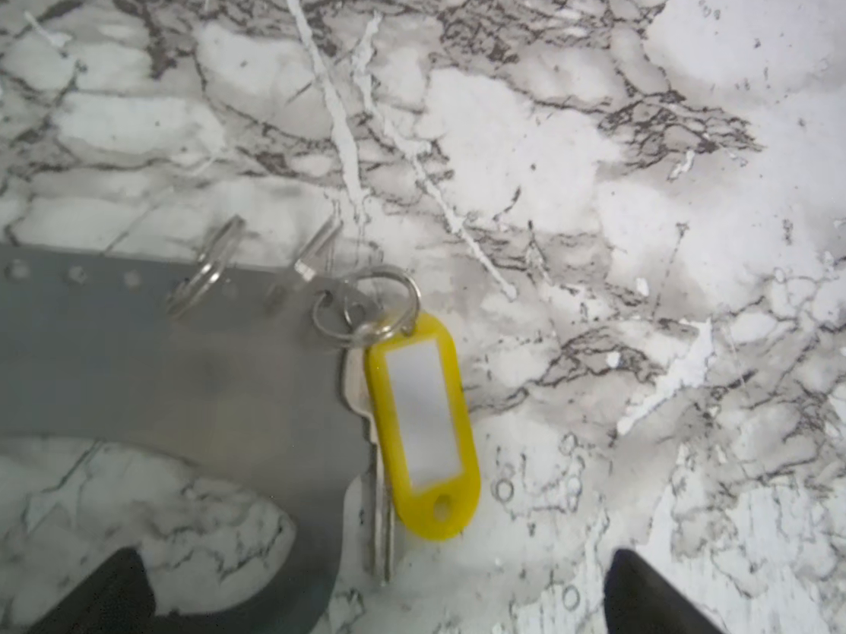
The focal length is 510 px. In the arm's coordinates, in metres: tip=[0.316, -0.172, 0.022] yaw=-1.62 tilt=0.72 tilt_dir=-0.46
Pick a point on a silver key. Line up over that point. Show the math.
Silver key: pixel (381, 525)
Spot straight below the gripper: (337, 554)
Offset right in the image ~ 0.011 m
Offset up in the image ~ 0.005 m
Image right, in the arm's axes = (cos(yaw), sin(yaw)) = (cos(-1.62), sin(-1.62)) = (-0.049, -0.999)
Image up, in the arm's axes = (-sin(yaw), cos(yaw)) = (0.999, -0.049)
Move = offset right * image right + offset up * image up = 0.011 * (-0.049, -0.999) + 0.005 * (0.999, -0.049) = (0.004, -0.011) m
Goal = tip + move = (0.316, -0.172) + (0.004, -0.011) = (0.320, -0.183) m
Distance to move = sqrt(0.004**2 + (-0.011)**2) = 0.012 m
Lined up already (within 0.02 m)? 0.012 < 0.02, so yes
